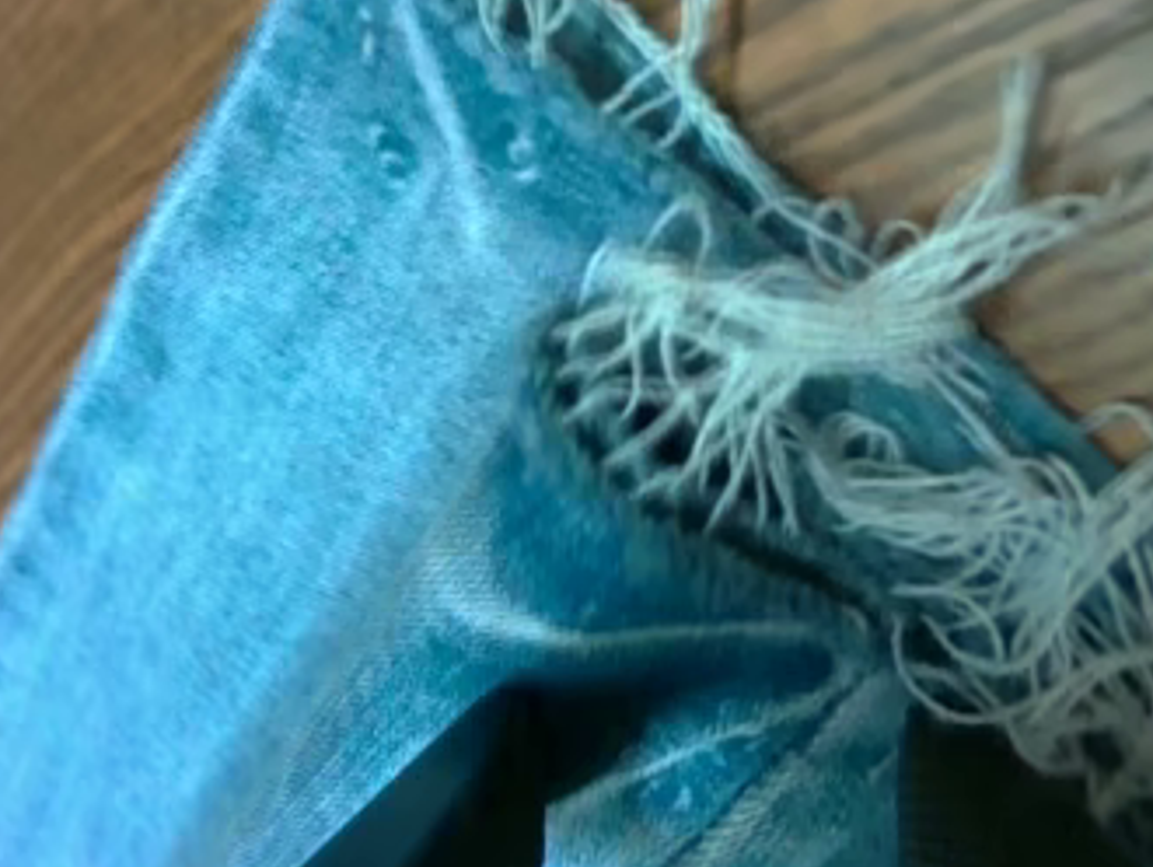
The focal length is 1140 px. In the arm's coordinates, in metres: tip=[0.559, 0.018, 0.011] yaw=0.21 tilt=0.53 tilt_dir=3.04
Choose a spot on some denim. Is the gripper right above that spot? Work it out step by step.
Denim: at (323, 543)
Spot straight below the gripper: (755, 716)
Error right in the image ≈ -0.059 m
Error up in the image ≈ 0.001 m
Image right, in the arm's axes = (cos(yaw), sin(yaw)) = (cos(0.21), sin(0.21)) = (0.978, 0.208)
Image up, in the arm's axes = (-sin(yaw), cos(yaw)) = (-0.208, 0.978)
Move = error right × image right + error up × image up = -0.059 × (0.978, 0.208) + 0.001 × (-0.208, 0.978) = (-0.058, -0.011) m
Goal = tip + move = (0.559, 0.018) + (-0.058, -0.011) = (0.501, 0.007) m
Distance to move = √((-0.058)² + (-0.011)²) = 0.059 m
Lined up (within 0.02 m)? 0.059 ≥ 0.02, so no
